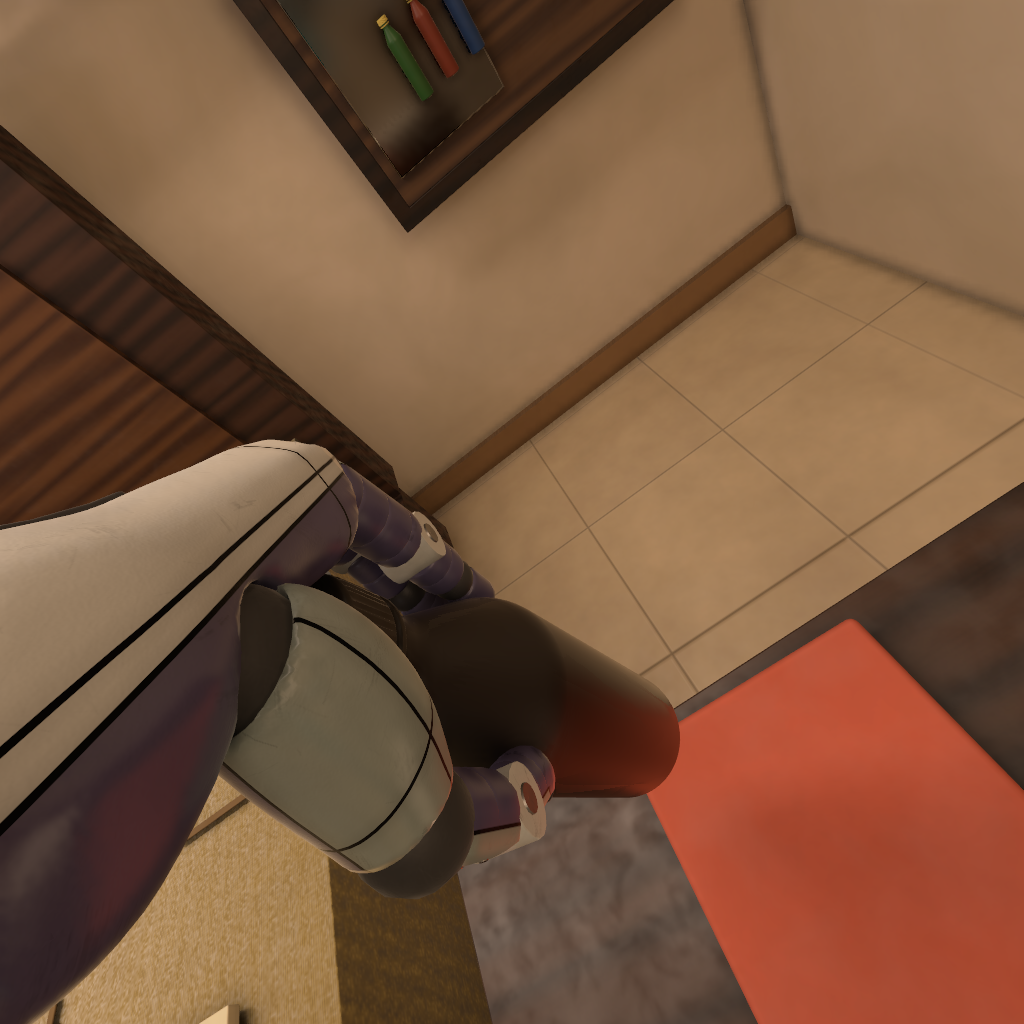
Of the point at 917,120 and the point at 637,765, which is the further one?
the point at 917,120

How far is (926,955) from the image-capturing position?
300mm

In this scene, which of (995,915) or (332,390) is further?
(332,390)

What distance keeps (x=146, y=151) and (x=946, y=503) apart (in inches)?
63.12

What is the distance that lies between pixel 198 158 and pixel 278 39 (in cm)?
27.6

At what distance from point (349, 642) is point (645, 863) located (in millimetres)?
435

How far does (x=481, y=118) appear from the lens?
43.31 inches

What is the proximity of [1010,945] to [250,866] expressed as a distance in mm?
718

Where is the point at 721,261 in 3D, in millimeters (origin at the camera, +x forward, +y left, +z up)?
(1558, -584, 698)

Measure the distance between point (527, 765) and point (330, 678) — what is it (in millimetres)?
80

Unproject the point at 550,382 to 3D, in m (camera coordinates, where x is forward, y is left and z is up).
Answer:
(1.644, -0.113, 0.381)

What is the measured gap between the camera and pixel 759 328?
1466 millimetres

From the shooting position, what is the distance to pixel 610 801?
45.6cm

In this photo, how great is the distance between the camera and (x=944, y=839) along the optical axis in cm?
32.0

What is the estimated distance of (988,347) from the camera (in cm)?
111.5

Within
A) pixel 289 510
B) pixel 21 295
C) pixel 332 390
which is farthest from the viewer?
pixel 332 390

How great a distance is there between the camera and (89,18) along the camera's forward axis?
921 millimetres

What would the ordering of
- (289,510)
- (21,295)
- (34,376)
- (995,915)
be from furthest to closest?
(34,376) > (21,295) > (995,915) > (289,510)

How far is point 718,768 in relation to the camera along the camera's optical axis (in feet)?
1.31

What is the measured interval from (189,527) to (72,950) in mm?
45

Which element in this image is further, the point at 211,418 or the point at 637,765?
the point at 211,418

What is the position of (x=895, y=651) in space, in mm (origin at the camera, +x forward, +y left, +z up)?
(408, -279, -102)

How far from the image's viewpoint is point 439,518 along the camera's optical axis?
5.748ft
